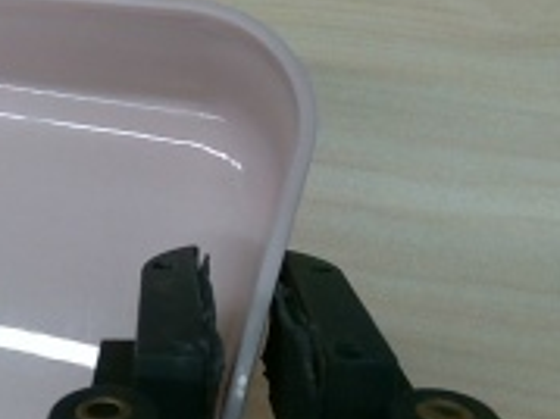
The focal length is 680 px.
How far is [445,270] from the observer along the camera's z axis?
7.66 inches

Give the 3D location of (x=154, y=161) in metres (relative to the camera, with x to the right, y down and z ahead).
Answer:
(-0.032, -0.012, 0.169)

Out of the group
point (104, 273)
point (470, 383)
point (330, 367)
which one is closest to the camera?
point (330, 367)

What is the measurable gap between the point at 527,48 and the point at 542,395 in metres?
0.099

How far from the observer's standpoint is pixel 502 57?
0.698 feet

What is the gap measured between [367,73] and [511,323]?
0.273 feet

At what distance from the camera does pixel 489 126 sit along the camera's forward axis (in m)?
0.206

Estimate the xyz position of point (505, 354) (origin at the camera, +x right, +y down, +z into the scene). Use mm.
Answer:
(58, 39, 187)

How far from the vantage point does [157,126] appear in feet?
0.559

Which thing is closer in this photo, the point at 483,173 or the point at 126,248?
the point at 126,248

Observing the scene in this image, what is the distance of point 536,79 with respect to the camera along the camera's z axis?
0.210m

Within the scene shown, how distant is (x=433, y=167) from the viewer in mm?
204

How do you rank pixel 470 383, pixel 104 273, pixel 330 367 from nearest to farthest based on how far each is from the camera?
pixel 330 367
pixel 104 273
pixel 470 383

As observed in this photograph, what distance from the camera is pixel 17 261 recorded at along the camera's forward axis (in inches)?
6.38

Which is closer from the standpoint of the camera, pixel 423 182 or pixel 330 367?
pixel 330 367

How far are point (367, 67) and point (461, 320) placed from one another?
8.0 centimetres

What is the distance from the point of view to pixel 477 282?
193mm

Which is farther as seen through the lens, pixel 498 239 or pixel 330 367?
pixel 498 239

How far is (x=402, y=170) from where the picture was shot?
204mm

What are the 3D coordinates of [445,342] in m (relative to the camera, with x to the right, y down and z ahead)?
(0.044, 0.036, 0.188)

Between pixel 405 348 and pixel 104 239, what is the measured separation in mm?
86

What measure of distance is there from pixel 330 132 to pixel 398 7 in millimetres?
45

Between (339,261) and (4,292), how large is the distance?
0.092m
